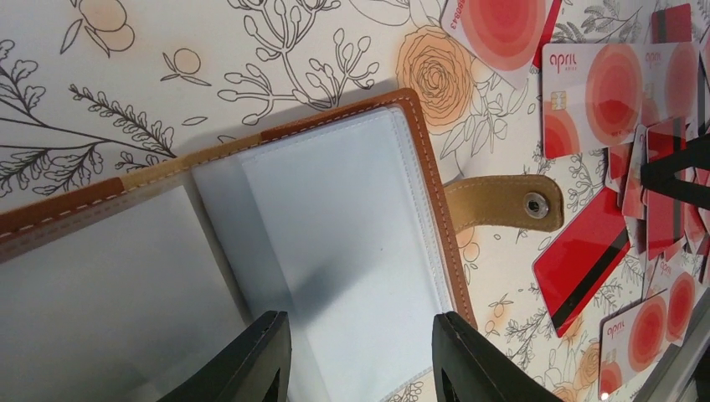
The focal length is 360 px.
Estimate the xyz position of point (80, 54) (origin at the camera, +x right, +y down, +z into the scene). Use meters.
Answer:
(-0.067, -0.035, 0.087)

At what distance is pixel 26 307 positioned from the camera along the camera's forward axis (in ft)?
0.22

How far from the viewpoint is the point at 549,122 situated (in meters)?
0.17

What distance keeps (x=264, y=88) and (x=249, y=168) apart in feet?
0.09

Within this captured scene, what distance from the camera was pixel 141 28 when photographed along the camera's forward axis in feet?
0.30

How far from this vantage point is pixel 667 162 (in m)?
0.20

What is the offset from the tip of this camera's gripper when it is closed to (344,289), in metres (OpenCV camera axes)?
(-0.006, -0.006, 0.020)

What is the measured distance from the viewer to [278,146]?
10.2 cm

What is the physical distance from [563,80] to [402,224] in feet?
0.40

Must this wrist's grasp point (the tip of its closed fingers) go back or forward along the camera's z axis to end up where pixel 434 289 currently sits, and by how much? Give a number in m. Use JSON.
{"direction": "forward", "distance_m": 0.039}

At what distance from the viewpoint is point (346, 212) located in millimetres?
114

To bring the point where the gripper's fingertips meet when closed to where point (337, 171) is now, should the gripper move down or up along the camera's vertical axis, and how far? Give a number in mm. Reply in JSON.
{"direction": "up", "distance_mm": 43}

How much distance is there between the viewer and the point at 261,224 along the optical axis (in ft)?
0.33

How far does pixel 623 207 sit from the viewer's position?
217mm

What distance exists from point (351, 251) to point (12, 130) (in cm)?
9.0

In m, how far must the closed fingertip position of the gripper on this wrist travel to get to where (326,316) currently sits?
0.02

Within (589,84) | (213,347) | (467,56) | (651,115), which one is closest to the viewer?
(213,347)

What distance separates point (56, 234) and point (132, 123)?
3.6 cm

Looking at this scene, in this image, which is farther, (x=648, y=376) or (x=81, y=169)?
(x=648, y=376)

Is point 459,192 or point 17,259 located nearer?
point 17,259

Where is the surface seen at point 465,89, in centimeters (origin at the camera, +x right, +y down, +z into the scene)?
(4.5, -4.5, 14.8)

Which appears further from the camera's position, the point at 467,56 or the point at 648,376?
the point at 648,376

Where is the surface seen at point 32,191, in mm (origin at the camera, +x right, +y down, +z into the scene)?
(-76, -2, 85)

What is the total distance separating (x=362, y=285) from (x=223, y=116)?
67 mm

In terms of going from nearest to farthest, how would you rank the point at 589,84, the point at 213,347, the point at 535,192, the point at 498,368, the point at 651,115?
the point at 498,368 < the point at 213,347 < the point at 535,192 < the point at 589,84 < the point at 651,115

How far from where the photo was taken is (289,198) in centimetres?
10.4

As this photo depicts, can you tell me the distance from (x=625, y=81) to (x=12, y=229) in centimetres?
26.8
